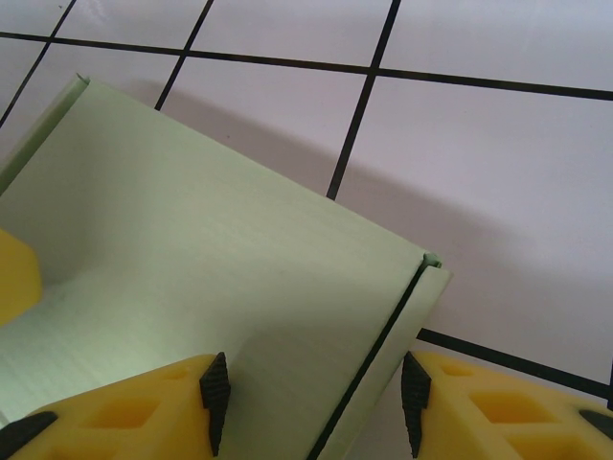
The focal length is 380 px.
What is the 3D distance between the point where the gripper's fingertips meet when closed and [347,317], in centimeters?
1.6

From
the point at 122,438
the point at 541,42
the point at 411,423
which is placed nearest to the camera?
the point at 122,438

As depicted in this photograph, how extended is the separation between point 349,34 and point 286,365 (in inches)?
5.82

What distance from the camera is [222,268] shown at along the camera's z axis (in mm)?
106

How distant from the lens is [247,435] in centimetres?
9.2

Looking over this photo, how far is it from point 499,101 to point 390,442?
128 millimetres

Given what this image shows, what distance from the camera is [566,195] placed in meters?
0.127

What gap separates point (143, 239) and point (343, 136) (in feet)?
0.286

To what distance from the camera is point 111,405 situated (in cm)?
6.9

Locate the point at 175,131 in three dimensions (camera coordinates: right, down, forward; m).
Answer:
(-0.043, -0.034, 0.125)

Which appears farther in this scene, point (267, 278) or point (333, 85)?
point (333, 85)

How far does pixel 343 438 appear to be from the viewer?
0.288ft

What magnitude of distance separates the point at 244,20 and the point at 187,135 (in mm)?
102

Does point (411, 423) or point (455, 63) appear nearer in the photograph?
point (411, 423)

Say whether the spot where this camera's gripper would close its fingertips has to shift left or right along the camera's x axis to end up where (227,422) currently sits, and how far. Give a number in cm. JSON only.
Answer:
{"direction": "left", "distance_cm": 2.2}

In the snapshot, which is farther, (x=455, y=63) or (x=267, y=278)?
(x=455, y=63)

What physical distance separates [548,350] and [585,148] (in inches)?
2.80

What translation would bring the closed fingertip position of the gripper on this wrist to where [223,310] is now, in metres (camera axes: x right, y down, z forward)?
(-0.024, -0.014, 0.009)

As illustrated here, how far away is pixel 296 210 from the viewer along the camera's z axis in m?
0.107

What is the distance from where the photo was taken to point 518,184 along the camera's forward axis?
0.132 meters

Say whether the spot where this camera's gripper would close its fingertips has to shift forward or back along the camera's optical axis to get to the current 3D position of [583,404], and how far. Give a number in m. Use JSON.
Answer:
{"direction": "back", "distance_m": 0.029}

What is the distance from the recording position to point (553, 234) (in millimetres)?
124

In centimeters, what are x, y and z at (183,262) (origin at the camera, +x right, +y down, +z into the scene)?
(-3.6, 0.8, 11.0)

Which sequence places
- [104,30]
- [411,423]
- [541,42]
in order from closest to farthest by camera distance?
1. [411,423]
2. [541,42]
3. [104,30]

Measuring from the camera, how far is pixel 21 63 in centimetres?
22.5

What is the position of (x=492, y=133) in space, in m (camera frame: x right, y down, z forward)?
(0.070, -0.037, 0.140)

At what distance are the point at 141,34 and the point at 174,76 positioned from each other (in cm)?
4.2
